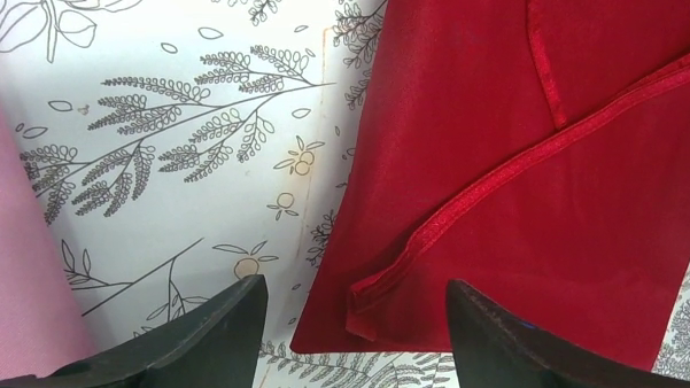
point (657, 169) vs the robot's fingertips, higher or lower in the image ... higher
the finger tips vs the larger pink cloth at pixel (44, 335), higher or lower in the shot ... higher
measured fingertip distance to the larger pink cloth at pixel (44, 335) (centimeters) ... 9.3
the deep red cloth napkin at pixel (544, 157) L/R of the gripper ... right
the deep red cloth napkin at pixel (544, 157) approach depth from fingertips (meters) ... 0.067
